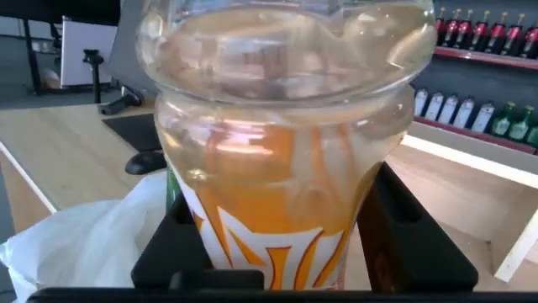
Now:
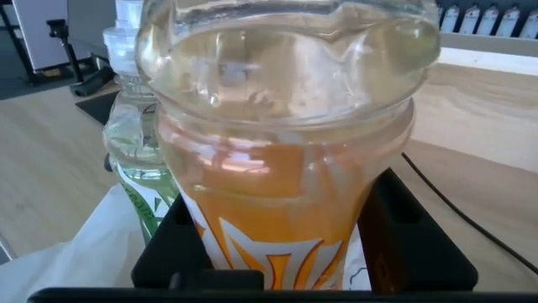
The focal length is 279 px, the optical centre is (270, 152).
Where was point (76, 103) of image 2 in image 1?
[102, 120]
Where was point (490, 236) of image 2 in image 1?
hidden
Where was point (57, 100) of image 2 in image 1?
[86, 115]
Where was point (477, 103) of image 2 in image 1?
[404, 165]
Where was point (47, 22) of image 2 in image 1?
[84, 50]
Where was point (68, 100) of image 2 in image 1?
[95, 116]
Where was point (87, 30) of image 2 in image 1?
[126, 66]
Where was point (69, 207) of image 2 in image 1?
[97, 194]
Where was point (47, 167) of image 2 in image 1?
[80, 164]
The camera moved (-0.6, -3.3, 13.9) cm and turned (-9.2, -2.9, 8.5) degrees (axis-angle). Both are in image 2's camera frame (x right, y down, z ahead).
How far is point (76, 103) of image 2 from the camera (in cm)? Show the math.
In image 1: (102, 120)
Lens distortion: small
Corrected for the turn = (102, 120) rotated by (9.2, 2.9, -8.5) degrees = (111, 100)
Disparity in x = 111 - 76 = 35 px
Pixels from centre = 111 - 270 = -159 px
Depth = (focal length · move right - pixels from centre · move ahead) / disparity = (279 · (-0.6) - (-159) · 13.9) / 35 = (-167.4 - (-2210.1)) / 35 = 2042.7 / 35 = 58.4 cm
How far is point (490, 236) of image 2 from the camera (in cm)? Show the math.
In image 1: hidden, so can't triangulate
Estimated depth ≈ 30.0 cm
